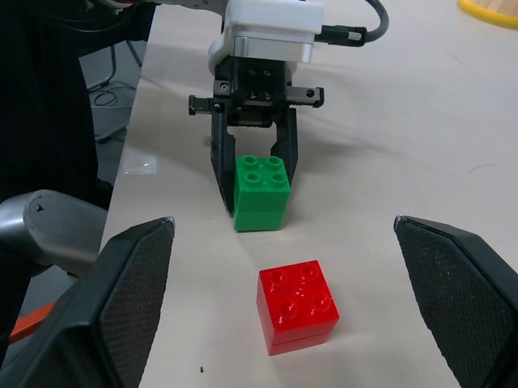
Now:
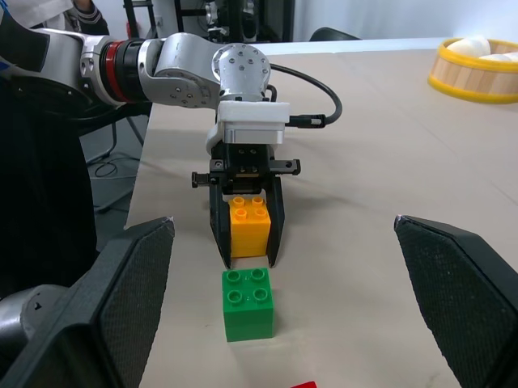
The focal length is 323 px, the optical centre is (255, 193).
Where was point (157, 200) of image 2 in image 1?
[157, 102]
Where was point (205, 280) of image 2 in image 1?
[205, 178]
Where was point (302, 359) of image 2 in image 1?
[300, 253]
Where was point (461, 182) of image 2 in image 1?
[481, 105]
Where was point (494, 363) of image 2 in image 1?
on the gripper
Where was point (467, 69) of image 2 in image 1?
out of view
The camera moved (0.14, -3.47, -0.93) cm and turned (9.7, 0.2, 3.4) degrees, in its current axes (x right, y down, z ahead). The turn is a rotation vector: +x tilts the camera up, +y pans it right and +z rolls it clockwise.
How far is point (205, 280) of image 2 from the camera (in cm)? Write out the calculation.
Match in image 1: (205, 178)
Lens distortion: small
Corrected for the turn = (205, 178) rotated by (-9.7, -0.2, -3.4) degrees = (204, 236)
Parallax in y = 236 - 280 = -44 px
Pixels from centre = 236 - 193 = 43 px
Depth = (focal length × move down - pixels from centre × move ahead) / parallax = (323 × (-3.47) - 43 × (-0.93)) / (-44) = (-1120.81 - (-39.99)) / (-44) = -1080.82 / (-44) = 24.6 cm
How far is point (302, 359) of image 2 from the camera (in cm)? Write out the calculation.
Match in image 1: (300, 253)
Lens distortion: small
Corrected for the turn = (300, 253) rotated by (-9.7, -0.2, -3.4) degrees = (306, 309)
Parallax in y = 309 - 359 = -50 px
Pixels from centre = 309 - 193 = 116 px
Depth = (focal length × move down - pixels from centre × move ahead) / parallax = (323 × (-3.47) - 116 × (-0.93)) / (-50) = (-1120.81 - (-107.88)) / (-50) = -1012.93 / (-50) = 20.3 cm
